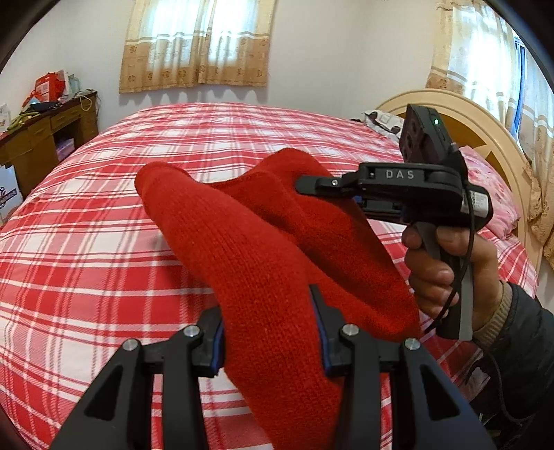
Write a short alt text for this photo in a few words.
Red cloth lifted above a plaid bed
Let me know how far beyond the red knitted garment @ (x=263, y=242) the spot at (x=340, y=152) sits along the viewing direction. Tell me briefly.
Around 50.1 centimeters, I think.
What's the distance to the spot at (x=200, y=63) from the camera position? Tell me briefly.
Roughly 136.9 centimeters from the viewpoint.
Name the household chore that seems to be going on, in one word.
Laundry
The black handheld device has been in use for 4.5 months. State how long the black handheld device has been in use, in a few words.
4.5 months
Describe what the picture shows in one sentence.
A red piece of fabric is held up by black gripper fingers over a bed with red-and-white plaid bedding, while a hand at the right holds a black pistol-shaped device.
